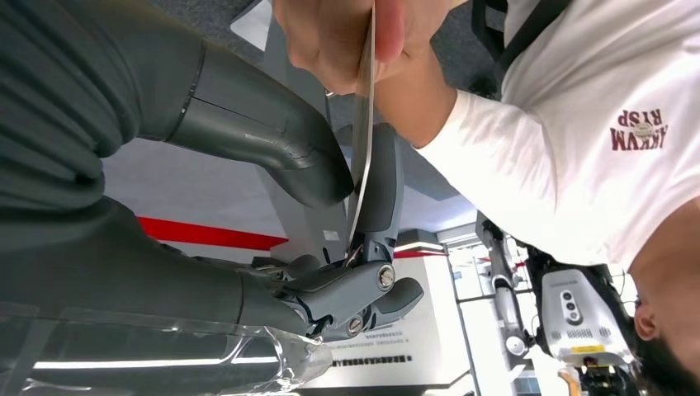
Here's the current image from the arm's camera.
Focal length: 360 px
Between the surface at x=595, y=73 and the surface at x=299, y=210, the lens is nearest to the surface at x=595, y=73.
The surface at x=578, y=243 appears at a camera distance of 592mm.
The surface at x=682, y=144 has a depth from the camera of 548mm.
